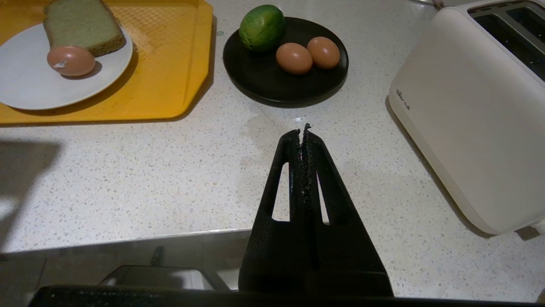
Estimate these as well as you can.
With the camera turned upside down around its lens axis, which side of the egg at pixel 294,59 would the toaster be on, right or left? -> left
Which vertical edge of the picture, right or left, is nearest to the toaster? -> right
